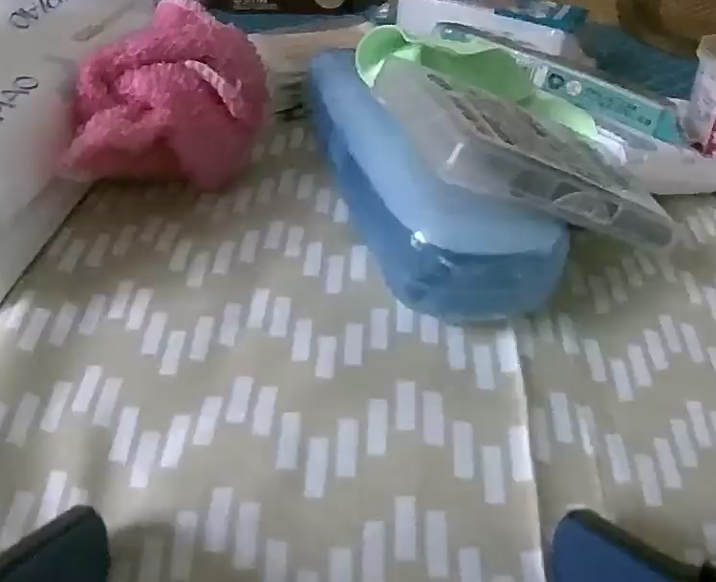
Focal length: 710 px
Along the camera's viewing axis, the spot at pixel x=681, y=282 is 0.216 m out.
The spot at pixel x=383, y=169 is at a depth of 0.192 m.
Measured in 3D, the distance from the spot at pixel x=235, y=498 to the spot at pixel x=681, y=282 is 0.156 m.
